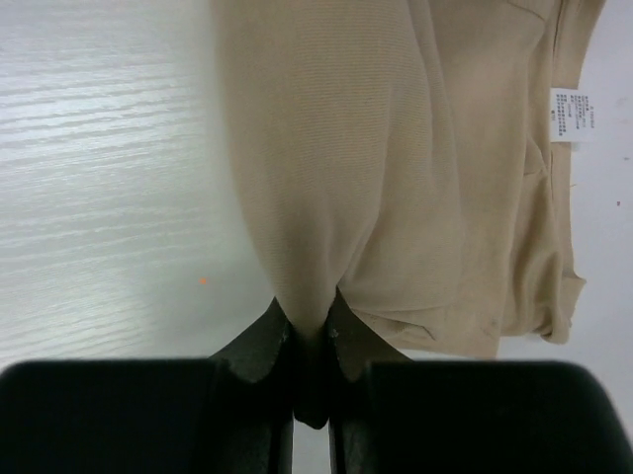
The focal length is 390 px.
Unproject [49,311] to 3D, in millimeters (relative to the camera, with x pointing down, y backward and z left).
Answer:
(27, -140, 97)

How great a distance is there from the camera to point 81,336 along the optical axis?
14.4 cm

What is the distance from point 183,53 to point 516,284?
0.679ft

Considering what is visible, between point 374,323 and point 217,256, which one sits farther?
point 374,323

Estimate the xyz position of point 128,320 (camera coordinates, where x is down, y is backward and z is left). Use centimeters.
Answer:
(3.2, -14.9, 7.3)

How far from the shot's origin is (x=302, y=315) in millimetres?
110

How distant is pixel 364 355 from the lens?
0.081 m

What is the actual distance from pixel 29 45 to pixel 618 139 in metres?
0.317

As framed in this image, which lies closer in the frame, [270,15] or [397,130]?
[270,15]

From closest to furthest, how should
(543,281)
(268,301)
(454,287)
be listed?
(268,301), (454,287), (543,281)

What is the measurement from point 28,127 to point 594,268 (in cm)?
30.8

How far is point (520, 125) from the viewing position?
0.680ft

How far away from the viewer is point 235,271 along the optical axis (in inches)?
6.43

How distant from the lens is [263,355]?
83 mm

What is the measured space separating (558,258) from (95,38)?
0.826 ft

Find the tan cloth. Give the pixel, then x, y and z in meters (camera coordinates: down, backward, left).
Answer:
(415,178), at (-0.026, -0.168, -0.044)

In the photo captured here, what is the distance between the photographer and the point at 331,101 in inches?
4.98

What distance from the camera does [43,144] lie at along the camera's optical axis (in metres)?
0.136
